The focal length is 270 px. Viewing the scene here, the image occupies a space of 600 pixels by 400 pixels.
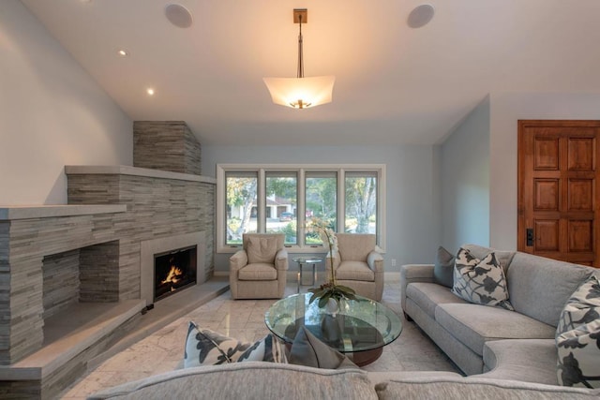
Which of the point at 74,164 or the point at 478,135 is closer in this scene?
the point at 74,164

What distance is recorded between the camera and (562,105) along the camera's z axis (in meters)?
3.45

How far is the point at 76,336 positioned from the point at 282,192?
329 centimetres

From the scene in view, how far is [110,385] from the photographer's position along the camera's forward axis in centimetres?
208

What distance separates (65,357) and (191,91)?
3.00 m

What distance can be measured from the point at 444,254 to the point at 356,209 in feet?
6.62

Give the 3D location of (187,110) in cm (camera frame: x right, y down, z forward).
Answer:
(-161, -128, 385)

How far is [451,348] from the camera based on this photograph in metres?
2.15

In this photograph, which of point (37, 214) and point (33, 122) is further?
point (33, 122)

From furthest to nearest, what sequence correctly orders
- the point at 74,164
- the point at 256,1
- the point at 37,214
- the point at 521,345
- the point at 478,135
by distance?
1. the point at 478,135
2. the point at 74,164
3. the point at 256,1
4. the point at 37,214
5. the point at 521,345

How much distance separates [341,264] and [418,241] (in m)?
1.67

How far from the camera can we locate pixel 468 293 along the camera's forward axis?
7.93 feet

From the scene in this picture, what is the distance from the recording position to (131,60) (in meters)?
3.06

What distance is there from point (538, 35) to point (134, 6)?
3990 millimetres

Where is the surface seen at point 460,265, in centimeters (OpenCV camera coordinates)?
(154, 63, 259)

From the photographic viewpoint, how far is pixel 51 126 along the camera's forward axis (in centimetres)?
273

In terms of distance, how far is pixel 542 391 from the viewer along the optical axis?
71cm

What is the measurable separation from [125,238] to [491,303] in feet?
12.1

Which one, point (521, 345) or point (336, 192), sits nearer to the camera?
point (521, 345)

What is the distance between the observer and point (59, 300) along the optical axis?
275cm

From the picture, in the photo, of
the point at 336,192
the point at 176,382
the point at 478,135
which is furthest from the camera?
the point at 336,192

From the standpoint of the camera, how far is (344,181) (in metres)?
4.77

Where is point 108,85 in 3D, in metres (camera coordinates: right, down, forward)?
(-2.43, -1.45, 3.42)
